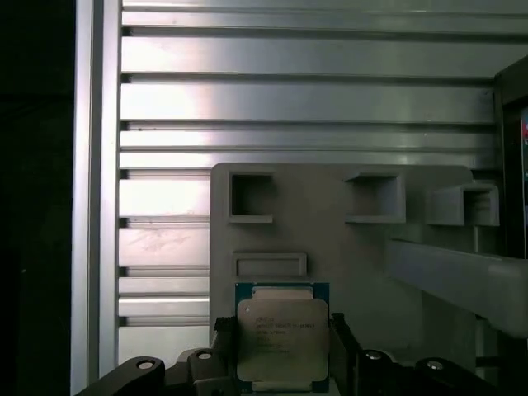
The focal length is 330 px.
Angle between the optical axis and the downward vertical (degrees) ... 4°
